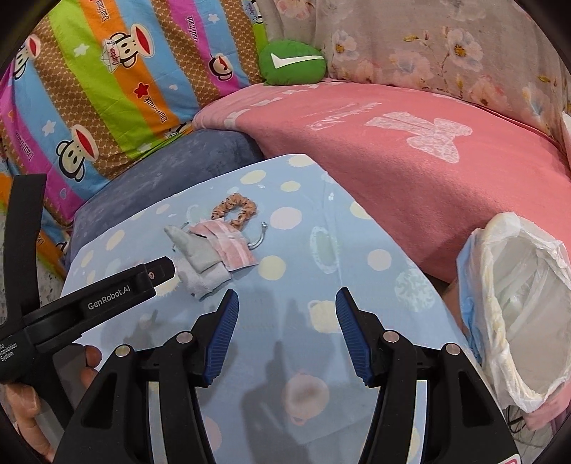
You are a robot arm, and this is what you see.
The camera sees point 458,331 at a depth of 157 millimetres.
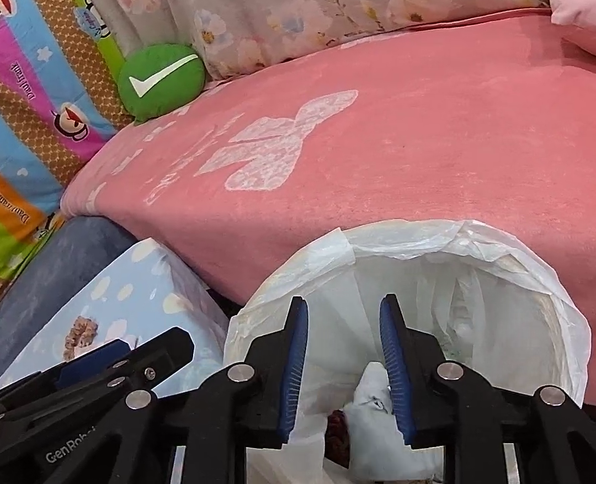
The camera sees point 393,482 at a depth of 251 millimetres.
